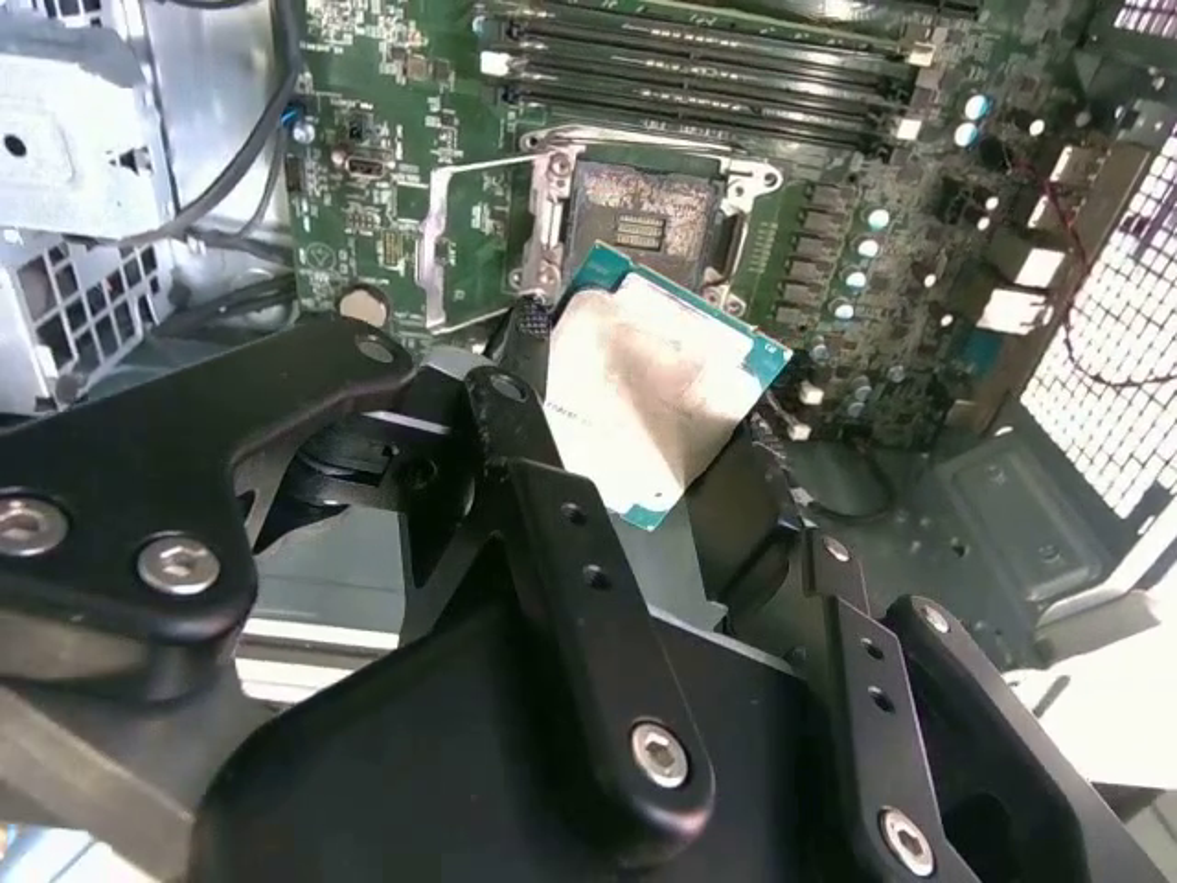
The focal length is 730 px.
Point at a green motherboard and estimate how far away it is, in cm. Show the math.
Location: (799, 157)
Edges: (293, 223), (1003, 223)
Apparent size = 1003 − 293 = 710 px
True size ≈ 28.9 cm
Distance = focal length × true size ÷ apparent size = 730 × 28.9 ÷ 710 = 29.7 cm
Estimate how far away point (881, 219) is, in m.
0.285
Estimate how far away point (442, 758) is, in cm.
6.1
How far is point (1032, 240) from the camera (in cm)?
27.5
